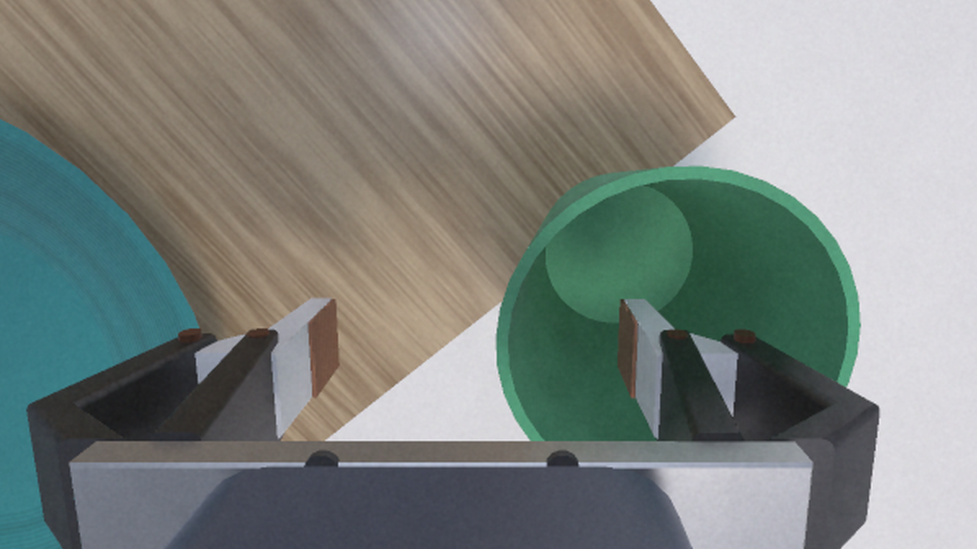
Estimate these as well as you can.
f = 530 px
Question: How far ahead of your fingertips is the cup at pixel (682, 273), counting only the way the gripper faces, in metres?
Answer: 0.055 metres

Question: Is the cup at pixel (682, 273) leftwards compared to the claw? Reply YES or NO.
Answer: NO

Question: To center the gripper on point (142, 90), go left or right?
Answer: Left

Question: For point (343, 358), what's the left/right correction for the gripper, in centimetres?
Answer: Left 6.0 centimetres

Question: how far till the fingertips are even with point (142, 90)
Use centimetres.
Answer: 5.6 centimetres

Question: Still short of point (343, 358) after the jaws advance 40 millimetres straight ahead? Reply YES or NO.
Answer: YES

